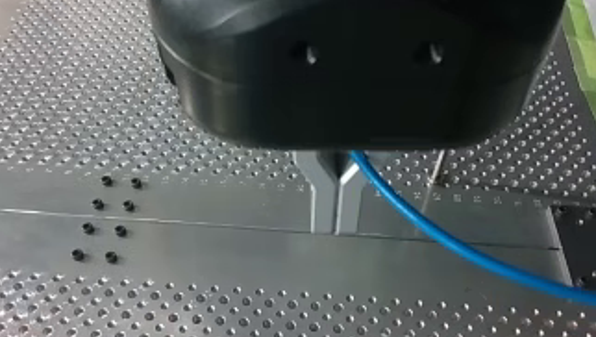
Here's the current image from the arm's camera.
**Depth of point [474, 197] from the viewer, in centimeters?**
The distance between the lens and point [474, 197] is 57.4 centimeters.

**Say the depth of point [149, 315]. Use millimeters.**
The camera is separated from point [149, 315] by 476 millimeters.

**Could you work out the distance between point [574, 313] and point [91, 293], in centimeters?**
The straight-line distance between point [574, 313] and point [91, 293] is 42.0 centimeters.

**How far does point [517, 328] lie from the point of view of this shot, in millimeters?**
Point [517, 328] has a depth from the camera of 475 millimeters.

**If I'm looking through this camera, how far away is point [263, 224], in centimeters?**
Point [263, 224] has a depth from the camera of 54.3 centimeters.

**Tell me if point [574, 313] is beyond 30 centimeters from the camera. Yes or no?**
yes

